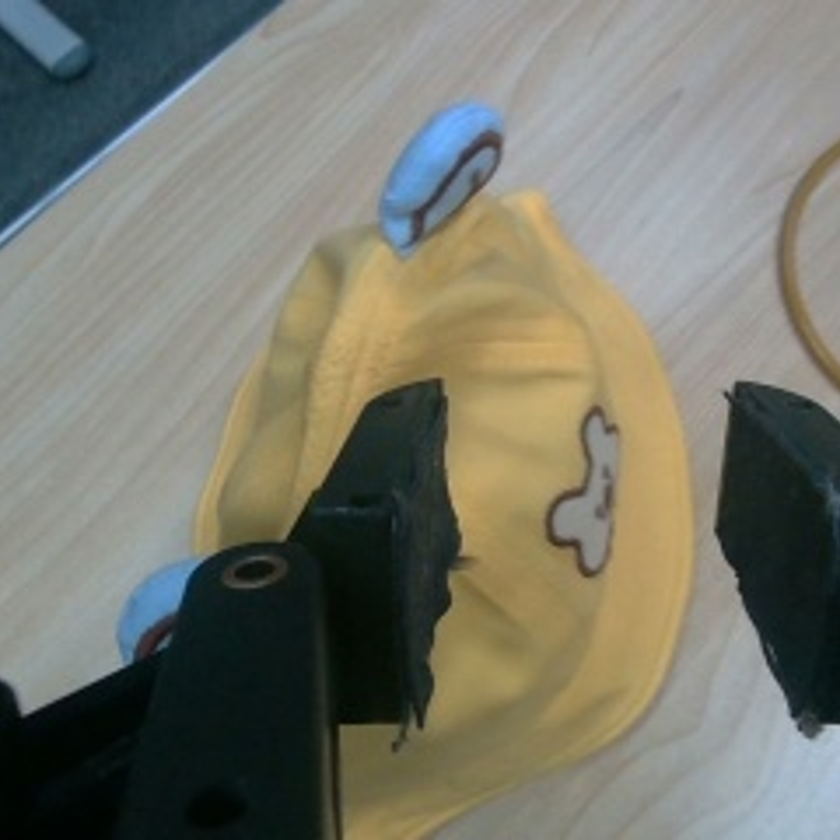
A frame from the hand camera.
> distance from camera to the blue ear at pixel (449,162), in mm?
about 172 millimetres
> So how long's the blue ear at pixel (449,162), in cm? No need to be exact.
about 4 centimetres
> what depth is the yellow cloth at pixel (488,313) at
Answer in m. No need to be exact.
about 0.19 metres
